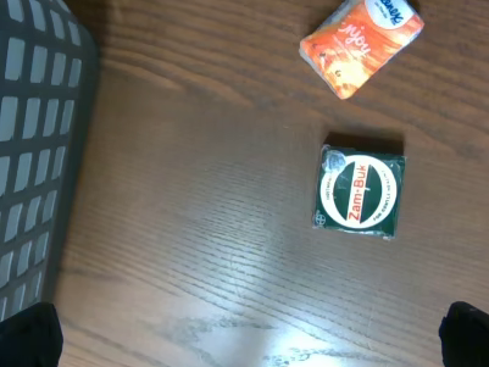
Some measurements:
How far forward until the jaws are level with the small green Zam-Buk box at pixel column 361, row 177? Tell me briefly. About 0.196 metres.
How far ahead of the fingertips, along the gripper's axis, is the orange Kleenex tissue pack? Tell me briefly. Approximately 0.221 metres.
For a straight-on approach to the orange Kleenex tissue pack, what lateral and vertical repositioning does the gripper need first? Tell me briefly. Approximately 0.086 metres right and 0.051 metres up.
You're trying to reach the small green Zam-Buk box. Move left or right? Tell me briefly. Right.
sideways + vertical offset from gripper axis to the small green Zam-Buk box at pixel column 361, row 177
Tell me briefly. Move the gripper 0.085 metres right and 0.052 metres down.
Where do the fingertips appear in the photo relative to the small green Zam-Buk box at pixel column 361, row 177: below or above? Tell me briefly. In the photo, the fingertips are below the small green Zam-Buk box at pixel column 361, row 177.
